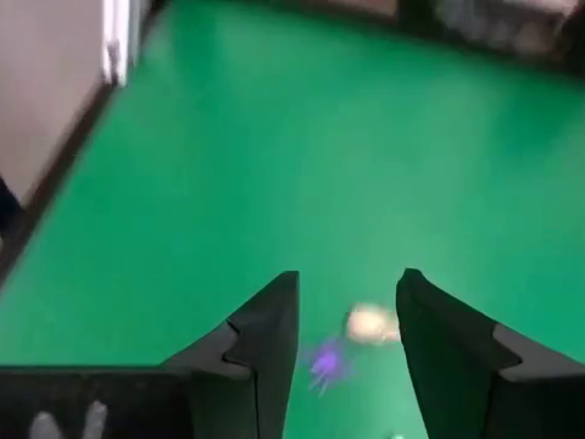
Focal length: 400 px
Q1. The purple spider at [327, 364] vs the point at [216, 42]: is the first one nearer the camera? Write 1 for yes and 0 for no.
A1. 1

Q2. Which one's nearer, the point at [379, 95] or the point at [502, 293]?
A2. point at [502, 293]

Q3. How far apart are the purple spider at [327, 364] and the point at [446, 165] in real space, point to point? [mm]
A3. 165

